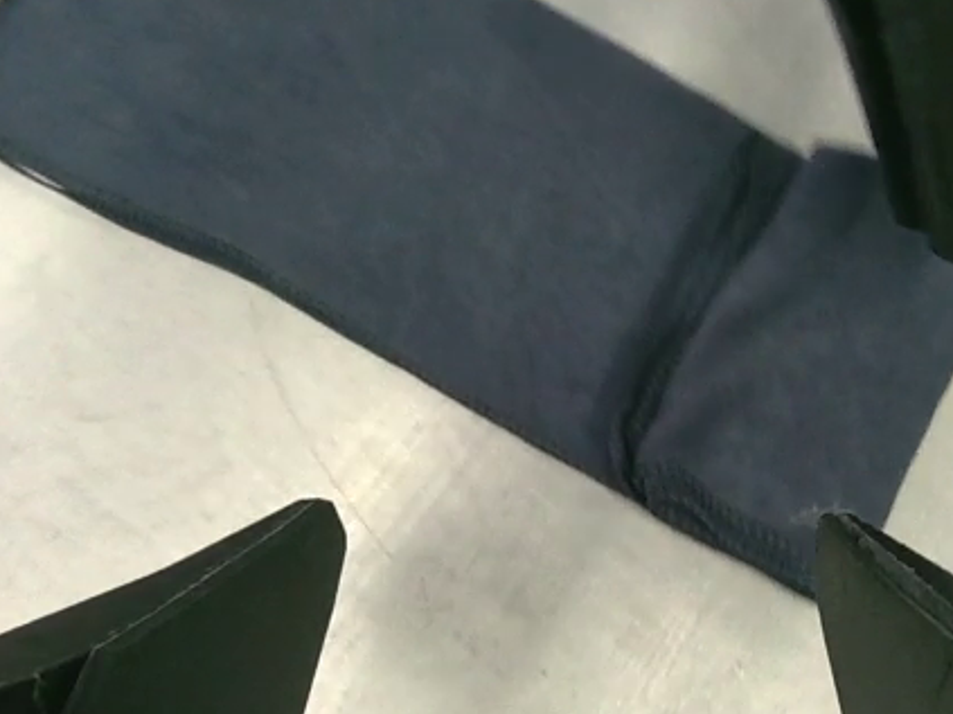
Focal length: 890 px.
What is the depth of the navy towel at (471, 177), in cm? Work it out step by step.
Actual size ≈ 14.7 cm
Opposite edges: (377, 352), (560, 16)
Apparent size = √((560 - 377)² + (352 - 16)²) = 383 px
Distance = focal length · actual size / apparent size = 890 · 14.7 / 383 = 34.2 cm
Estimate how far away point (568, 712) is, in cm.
31.1
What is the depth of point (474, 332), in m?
0.319
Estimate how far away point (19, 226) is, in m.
0.299
